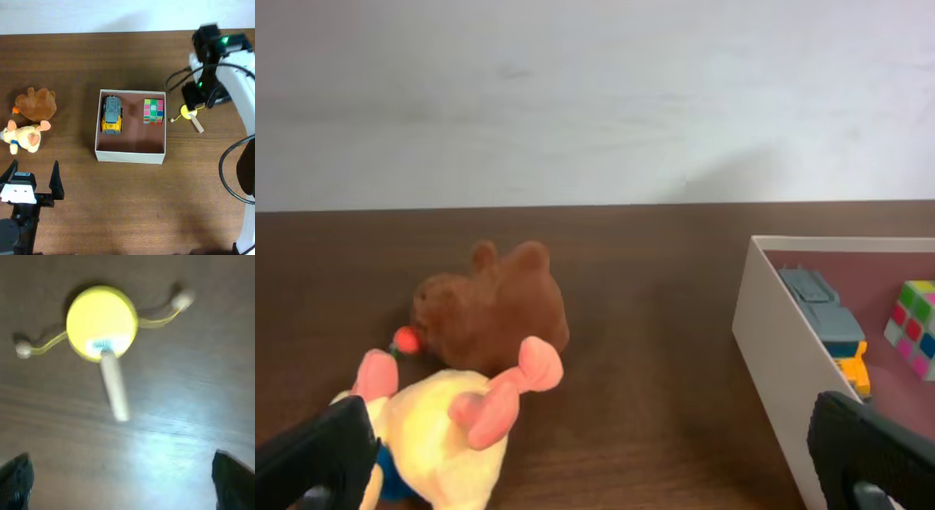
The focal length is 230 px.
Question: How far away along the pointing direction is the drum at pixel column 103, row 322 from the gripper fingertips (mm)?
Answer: 90 mm

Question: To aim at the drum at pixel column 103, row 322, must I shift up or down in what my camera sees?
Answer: up

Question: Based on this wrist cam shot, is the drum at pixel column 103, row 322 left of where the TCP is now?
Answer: yes

